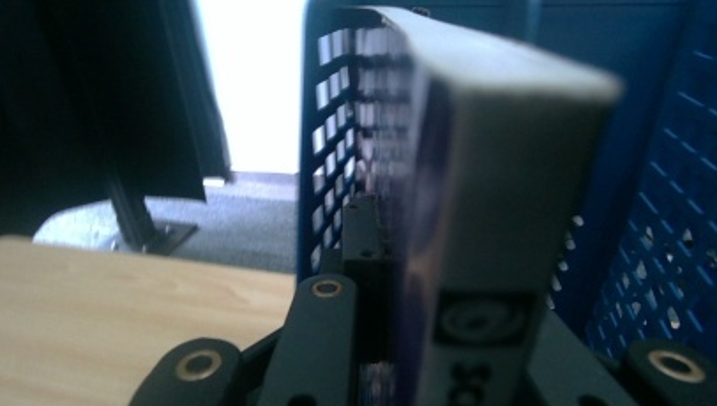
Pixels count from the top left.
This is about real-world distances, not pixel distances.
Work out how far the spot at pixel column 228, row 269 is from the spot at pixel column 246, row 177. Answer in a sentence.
The distance from the spot at pixel column 228, row 269 to the spot at pixel column 246, row 177 is 154 centimeters.
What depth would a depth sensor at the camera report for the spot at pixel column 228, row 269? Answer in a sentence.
In camera coordinates, the spot at pixel column 228, row 269 has a depth of 42 centimeters.
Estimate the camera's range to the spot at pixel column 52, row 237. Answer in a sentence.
The estimated depth of the spot at pixel column 52, row 237 from the camera is 136 centimeters.
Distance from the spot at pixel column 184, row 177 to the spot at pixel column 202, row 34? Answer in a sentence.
Going straight from the spot at pixel column 202, row 34 to the spot at pixel column 184, row 177 covers 63 centimeters.
